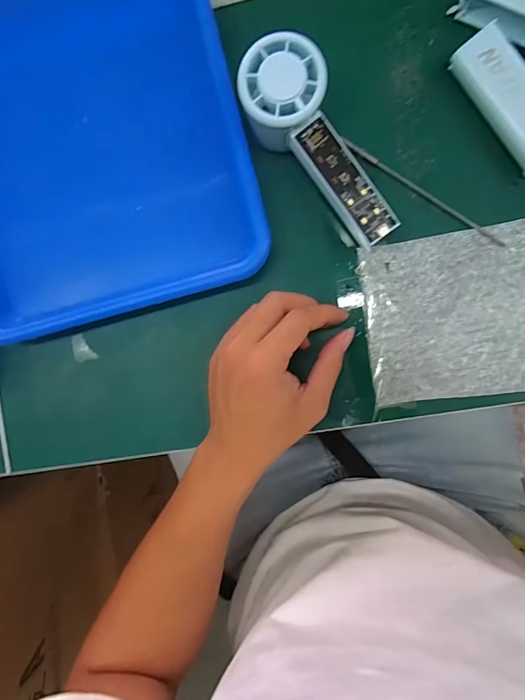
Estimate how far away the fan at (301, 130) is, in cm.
31.0
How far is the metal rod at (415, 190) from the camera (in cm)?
32.5
